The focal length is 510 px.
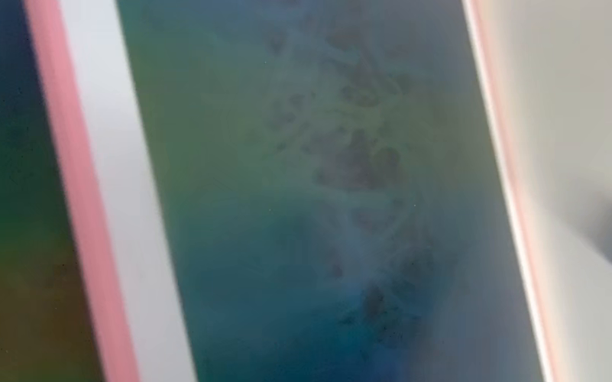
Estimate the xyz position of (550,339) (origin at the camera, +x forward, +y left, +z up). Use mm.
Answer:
(193, -96, -55)

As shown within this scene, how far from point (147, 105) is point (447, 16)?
0.454 feet

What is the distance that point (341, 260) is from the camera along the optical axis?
11.4 centimetres

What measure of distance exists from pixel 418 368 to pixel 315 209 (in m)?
0.05

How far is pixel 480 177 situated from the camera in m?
0.18

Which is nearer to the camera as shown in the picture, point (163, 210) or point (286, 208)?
point (163, 210)

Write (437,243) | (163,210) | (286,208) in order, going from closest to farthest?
(163,210), (286,208), (437,243)

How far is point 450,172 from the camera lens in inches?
6.51

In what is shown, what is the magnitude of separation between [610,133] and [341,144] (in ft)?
0.36

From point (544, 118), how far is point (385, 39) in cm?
8.0

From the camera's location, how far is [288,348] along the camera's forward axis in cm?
9.5

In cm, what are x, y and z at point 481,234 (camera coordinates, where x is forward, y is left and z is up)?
(17.4, -6.1, -1.5)

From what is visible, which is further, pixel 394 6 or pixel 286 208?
pixel 394 6

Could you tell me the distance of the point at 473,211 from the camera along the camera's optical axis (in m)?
0.17

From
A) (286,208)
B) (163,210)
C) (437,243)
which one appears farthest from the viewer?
(437,243)

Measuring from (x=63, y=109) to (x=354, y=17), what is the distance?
0.09 meters

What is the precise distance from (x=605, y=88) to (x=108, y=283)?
0.17m

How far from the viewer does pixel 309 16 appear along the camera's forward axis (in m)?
0.12

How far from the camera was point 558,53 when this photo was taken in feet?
0.62

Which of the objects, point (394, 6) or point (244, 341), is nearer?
point (244, 341)

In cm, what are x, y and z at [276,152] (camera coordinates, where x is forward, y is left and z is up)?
(10.5, 0.6, 0.7)

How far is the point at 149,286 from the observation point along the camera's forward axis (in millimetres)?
73

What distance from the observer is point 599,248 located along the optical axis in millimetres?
180
